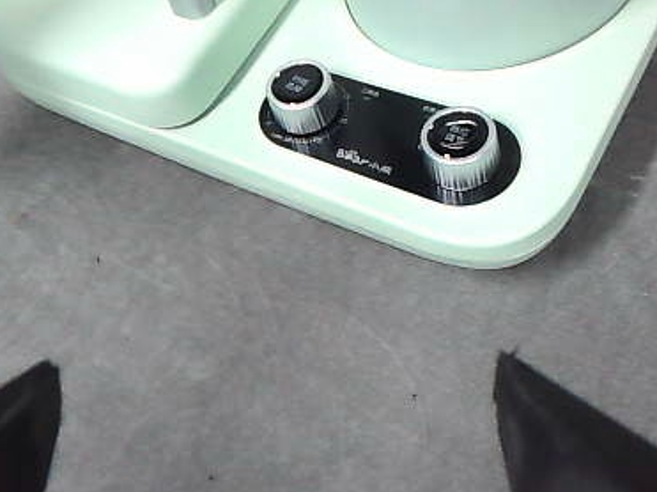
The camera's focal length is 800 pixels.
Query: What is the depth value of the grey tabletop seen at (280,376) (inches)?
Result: 15 in
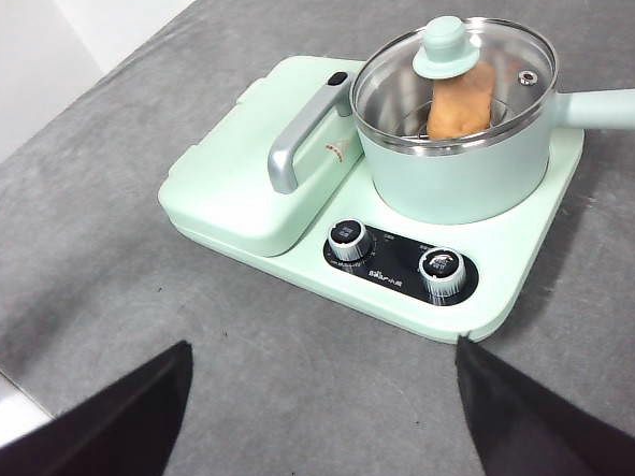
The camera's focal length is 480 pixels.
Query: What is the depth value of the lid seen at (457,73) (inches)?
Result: 14 in
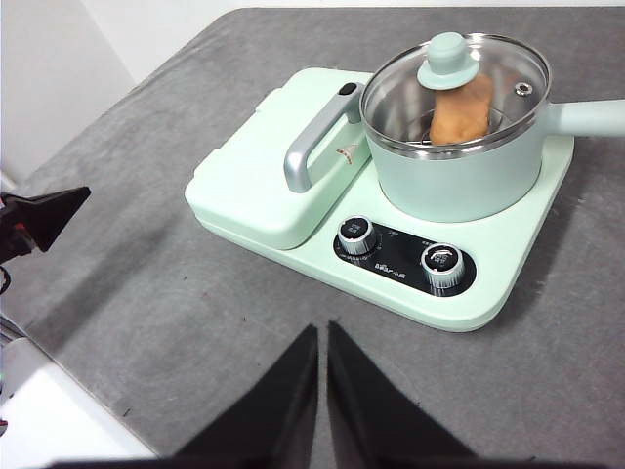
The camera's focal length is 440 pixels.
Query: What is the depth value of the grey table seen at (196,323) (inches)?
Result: 19 in
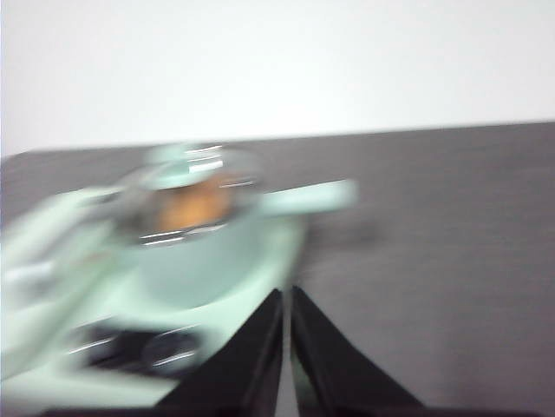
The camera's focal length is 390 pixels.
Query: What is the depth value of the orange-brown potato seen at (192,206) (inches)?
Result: 15 in
